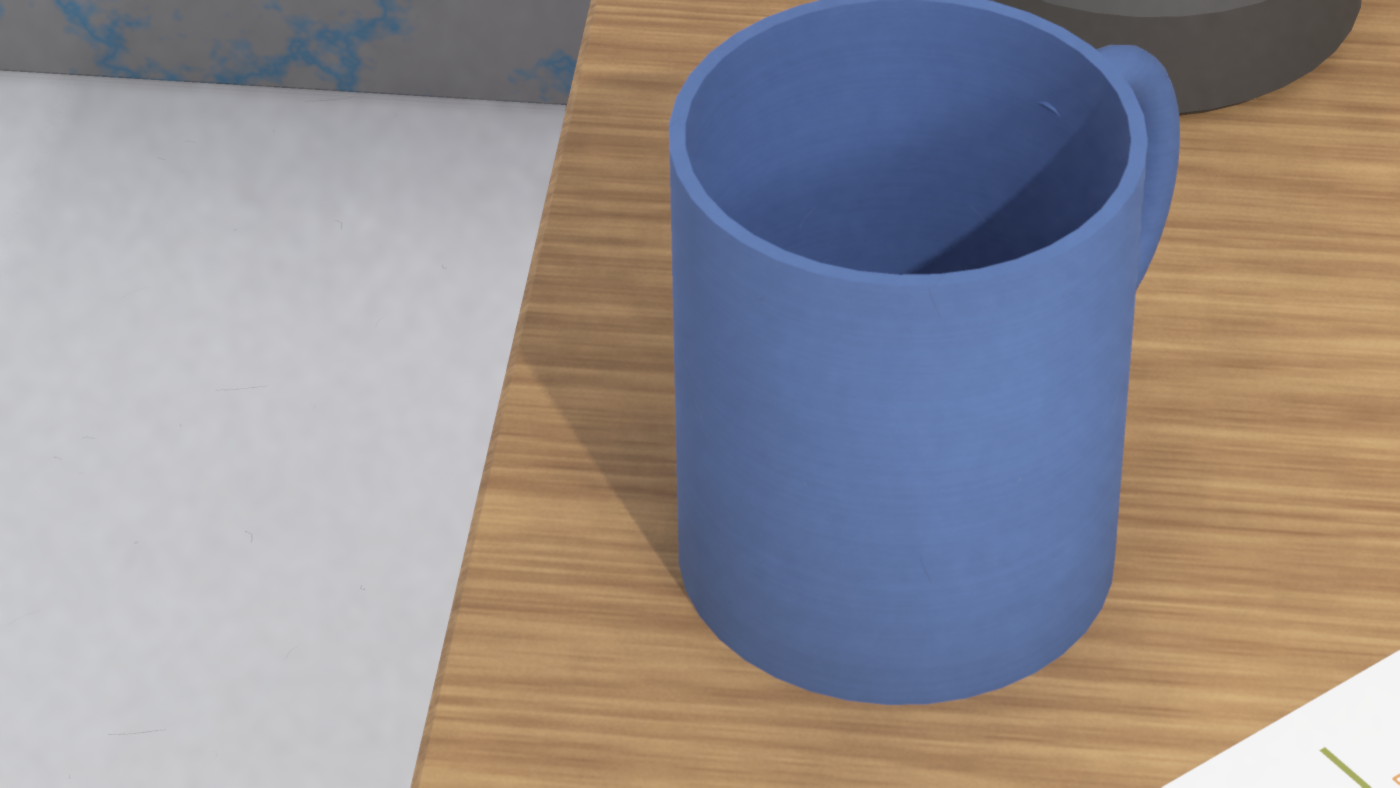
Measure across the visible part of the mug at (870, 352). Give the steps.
Physical span ≈ 8.5 cm
Endpoints: (674, 352), (1130, 352)
Span in the image = 1130 - 674 = 456 px
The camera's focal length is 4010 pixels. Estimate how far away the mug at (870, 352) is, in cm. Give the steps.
Depth = focal length * physical span / span in the image = 4010 * 8.5 / 456 = 74.7 cm
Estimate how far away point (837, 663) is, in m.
0.766
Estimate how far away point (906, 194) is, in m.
0.795
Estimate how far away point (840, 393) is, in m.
0.720
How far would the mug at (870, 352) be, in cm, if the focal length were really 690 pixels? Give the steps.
Depth = focal length * physical span / span in the image = 690 * 8.5 / 456 = 12.9 cm
